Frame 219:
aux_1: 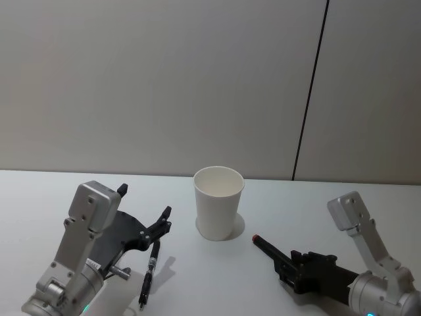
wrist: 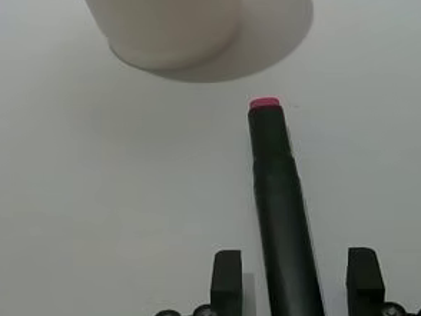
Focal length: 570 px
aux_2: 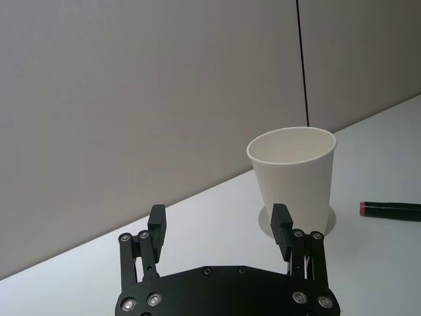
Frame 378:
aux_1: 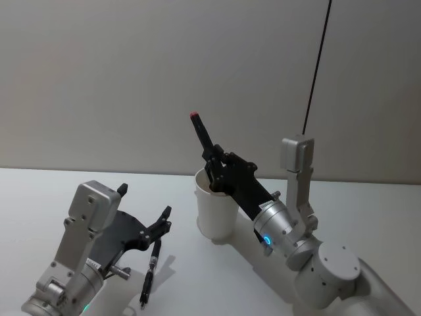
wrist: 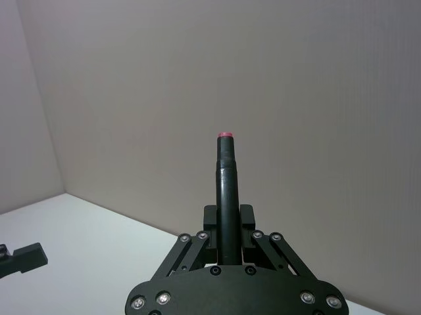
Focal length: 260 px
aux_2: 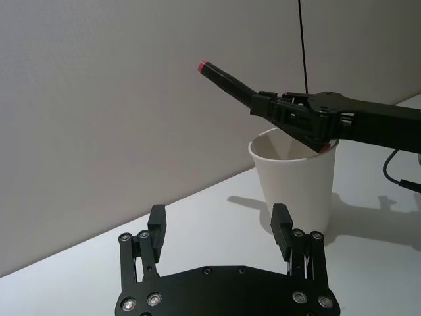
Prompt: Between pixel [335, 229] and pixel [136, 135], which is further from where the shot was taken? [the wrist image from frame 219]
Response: Pixel [136, 135]

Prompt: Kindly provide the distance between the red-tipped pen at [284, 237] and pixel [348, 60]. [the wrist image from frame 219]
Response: About 9.9 cm

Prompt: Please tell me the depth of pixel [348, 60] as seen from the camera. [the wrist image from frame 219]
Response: About 24.1 cm

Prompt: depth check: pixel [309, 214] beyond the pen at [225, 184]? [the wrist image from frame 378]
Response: Yes

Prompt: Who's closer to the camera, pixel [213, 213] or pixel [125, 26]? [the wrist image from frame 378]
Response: Pixel [213, 213]

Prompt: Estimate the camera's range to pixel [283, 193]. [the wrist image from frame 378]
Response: About 31.4 cm

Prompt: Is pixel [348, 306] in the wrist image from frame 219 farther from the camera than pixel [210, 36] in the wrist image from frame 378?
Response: No

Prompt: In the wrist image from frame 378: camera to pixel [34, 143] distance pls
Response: About 74.3 cm

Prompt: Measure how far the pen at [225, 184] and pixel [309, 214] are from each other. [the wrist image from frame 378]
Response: About 17.2 cm

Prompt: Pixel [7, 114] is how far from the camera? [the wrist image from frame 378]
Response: About 68.8 cm

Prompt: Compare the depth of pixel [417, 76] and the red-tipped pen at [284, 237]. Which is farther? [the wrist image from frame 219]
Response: Pixel [417, 76]

